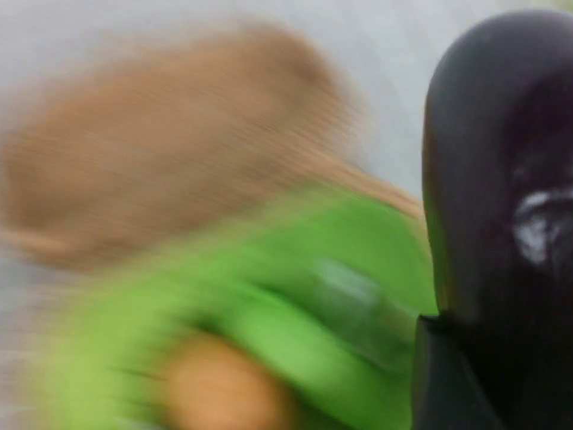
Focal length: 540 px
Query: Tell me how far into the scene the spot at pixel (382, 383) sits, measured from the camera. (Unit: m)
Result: 0.354 m or so.
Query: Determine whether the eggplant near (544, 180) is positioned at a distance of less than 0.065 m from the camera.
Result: nope
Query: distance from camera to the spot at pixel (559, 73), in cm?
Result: 8.5 cm, roughly.
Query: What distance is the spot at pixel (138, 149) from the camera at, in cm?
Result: 43.8 cm.
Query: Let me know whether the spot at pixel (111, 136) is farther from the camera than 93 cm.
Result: nope
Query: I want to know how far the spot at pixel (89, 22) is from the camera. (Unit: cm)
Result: 52.6 cm or so.
